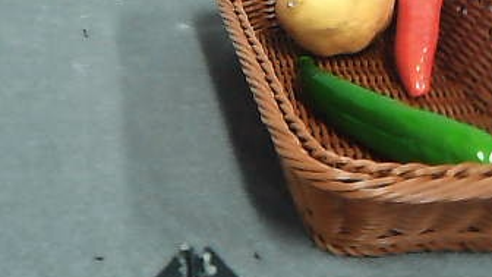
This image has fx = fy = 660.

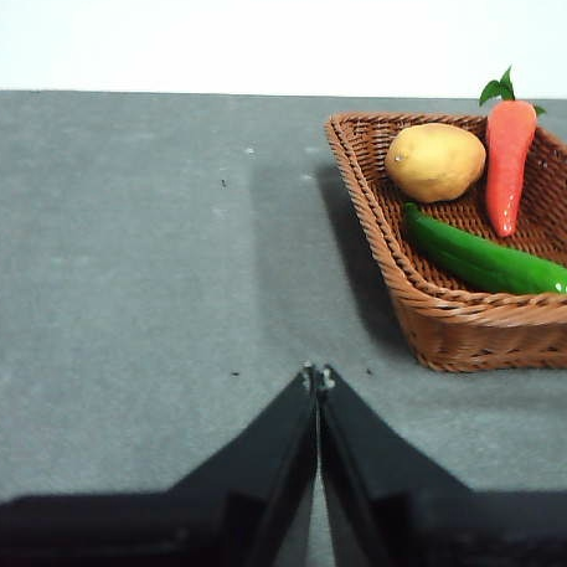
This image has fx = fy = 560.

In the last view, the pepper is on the right.
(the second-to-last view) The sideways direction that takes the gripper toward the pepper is right.
